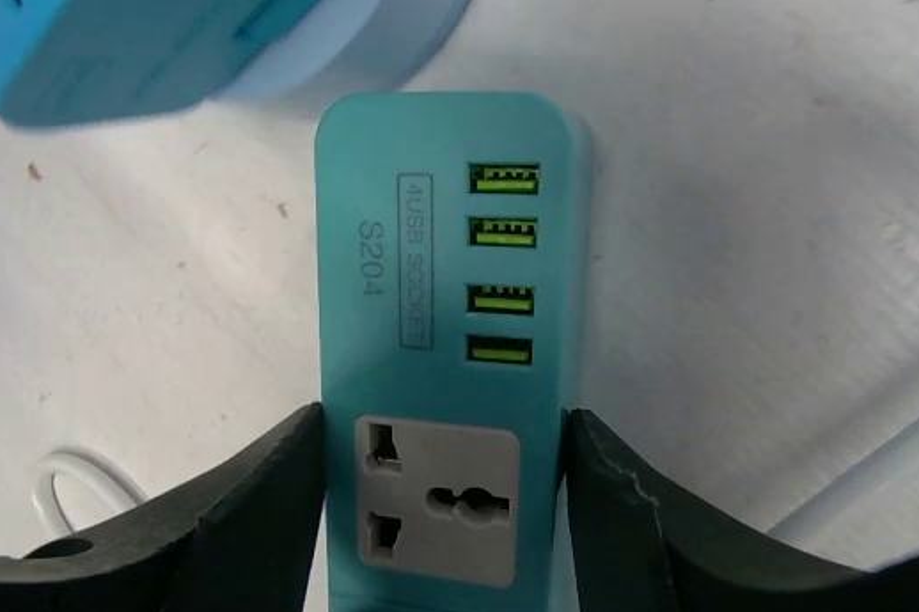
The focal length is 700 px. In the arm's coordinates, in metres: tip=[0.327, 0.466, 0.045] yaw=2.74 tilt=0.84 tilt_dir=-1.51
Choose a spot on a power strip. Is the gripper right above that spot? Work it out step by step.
Power strip: at (451, 196)
Going straight down, the gripper lands at: (448, 426)
Gap right in the image ~ 0.009 m
Gap up in the image ~ 0.047 m
Image right, in the arm's axes = (cos(yaw), sin(yaw)) = (cos(2.74), sin(2.74)) = (-0.920, 0.391)
Image up, in the arm's axes = (-sin(yaw), cos(yaw)) = (-0.391, -0.920)
Move = gap right * image right + gap up * image up = 0.009 * (-0.920, 0.391) + 0.047 * (-0.391, -0.920) = (-0.027, -0.040) m
Goal = tip + move = (0.327, 0.466) + (-0.027, -0.040) = (0.300, 0.426) m
Distance to move = sqrt((-0.027)**2 + (-0.040)**2) = 0.048 m
Lined up (within 0.02 m)? 0.048 >= 0.02, so no
